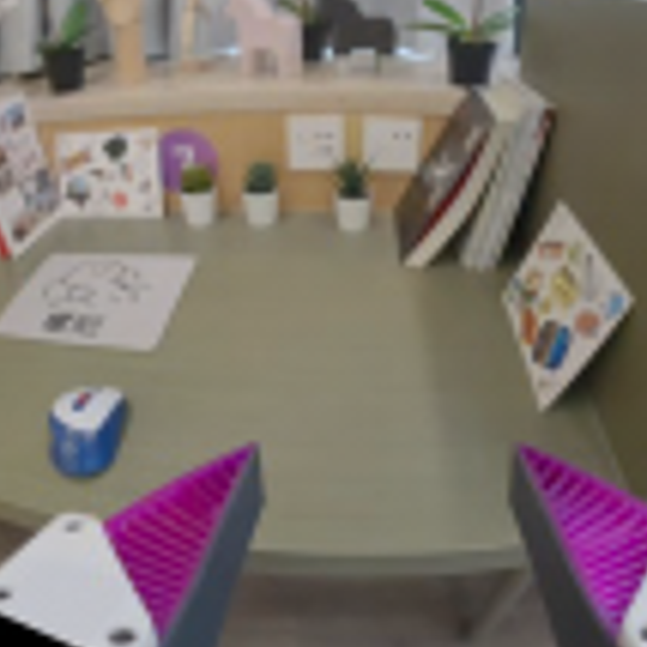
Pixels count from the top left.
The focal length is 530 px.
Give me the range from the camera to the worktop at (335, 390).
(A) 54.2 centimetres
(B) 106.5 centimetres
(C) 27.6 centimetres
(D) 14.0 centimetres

(A)

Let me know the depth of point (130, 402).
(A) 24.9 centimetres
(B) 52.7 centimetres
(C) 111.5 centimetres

(B)

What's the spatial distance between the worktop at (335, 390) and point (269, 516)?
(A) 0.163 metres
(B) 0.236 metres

(A)

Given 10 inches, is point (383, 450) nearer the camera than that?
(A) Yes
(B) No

(B)

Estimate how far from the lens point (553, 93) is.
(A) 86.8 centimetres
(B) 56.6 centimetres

(B)

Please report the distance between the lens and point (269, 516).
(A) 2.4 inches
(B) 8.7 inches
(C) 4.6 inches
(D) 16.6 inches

(D)

